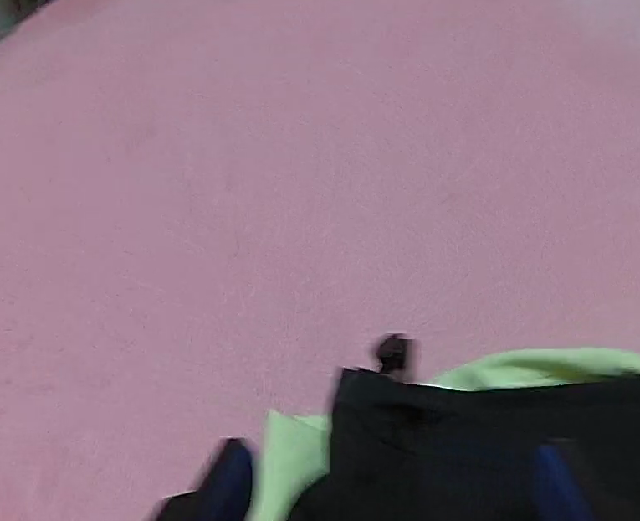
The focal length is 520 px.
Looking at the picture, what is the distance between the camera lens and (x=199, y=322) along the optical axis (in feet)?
1.00

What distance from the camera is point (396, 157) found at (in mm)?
381

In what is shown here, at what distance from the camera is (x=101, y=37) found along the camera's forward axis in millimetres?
698

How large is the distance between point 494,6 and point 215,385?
1.848 feet

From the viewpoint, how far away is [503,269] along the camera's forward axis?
297 mm

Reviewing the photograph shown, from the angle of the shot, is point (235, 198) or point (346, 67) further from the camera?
point (346, 67)

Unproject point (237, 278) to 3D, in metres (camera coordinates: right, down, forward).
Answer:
(-0.052, 0.011, 0.323)

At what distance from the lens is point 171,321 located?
308mm

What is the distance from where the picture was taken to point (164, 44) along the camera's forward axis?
0.61 m

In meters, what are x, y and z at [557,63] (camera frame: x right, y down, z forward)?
(0.233, -0.207, 0.462)

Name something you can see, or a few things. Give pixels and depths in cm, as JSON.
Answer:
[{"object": "light green garment", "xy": [576, 363], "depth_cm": 22.4}, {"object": "pink bed cover", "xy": [393, 186], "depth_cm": 36.0}]

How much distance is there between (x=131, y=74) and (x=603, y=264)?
54.2 centimetres

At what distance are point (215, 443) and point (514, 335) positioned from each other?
169mm

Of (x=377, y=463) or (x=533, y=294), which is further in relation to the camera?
(x=533, y=294)

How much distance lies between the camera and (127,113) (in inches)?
19.72

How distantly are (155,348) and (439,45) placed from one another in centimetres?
41.1

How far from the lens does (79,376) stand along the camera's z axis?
290mm

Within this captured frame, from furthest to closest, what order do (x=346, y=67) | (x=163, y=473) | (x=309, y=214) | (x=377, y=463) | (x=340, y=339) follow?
(x=346, y=67), (x=309, y=214), (x=340, y=339), (x=163, y=473), (x=377, y=463)
